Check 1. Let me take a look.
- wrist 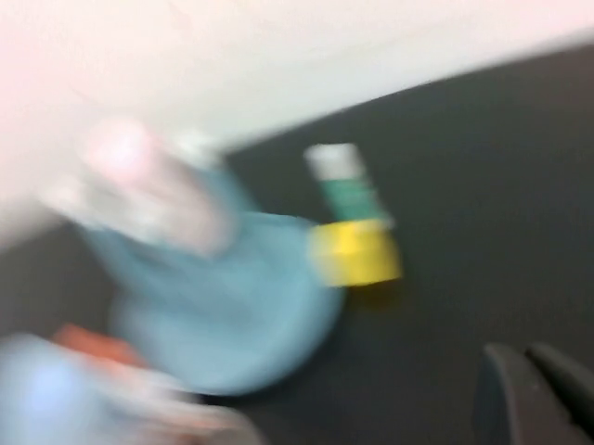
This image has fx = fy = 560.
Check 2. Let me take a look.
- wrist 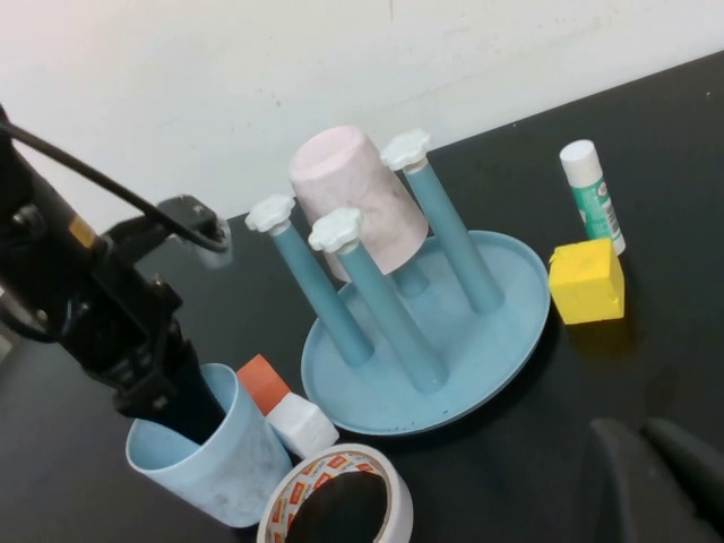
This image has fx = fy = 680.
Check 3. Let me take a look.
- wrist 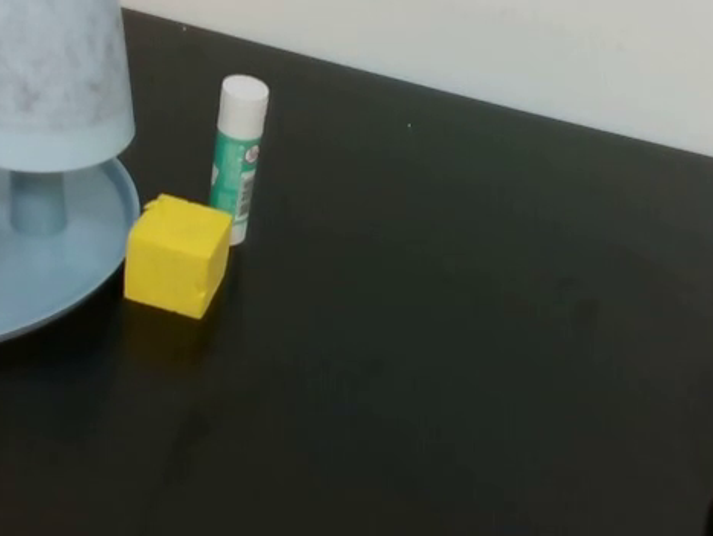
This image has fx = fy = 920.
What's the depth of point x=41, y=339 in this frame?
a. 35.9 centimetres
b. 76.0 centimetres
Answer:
a.
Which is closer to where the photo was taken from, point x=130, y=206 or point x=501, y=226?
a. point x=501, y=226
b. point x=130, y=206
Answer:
b.
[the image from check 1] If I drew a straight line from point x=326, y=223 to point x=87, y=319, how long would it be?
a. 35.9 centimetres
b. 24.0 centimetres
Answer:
b.
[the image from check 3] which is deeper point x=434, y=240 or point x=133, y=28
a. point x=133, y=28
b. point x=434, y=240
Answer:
a.
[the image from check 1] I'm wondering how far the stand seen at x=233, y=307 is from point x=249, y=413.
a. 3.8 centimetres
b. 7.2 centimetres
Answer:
b.
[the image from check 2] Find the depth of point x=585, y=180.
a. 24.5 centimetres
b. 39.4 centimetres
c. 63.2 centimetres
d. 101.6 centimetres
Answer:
b.
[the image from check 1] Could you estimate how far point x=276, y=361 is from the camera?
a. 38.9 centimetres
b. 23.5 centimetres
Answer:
a.
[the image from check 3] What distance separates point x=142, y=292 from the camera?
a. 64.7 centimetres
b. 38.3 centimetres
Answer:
b.
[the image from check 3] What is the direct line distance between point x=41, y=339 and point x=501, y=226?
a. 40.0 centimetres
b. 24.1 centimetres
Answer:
b.
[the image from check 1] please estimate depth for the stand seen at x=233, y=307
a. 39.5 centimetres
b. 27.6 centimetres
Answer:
a.
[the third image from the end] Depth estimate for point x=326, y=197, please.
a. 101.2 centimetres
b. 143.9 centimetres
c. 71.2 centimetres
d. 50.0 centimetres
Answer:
d.
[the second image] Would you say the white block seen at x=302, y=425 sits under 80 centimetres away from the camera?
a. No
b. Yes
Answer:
b.
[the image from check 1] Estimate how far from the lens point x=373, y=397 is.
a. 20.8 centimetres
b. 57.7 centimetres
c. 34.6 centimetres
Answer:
c.
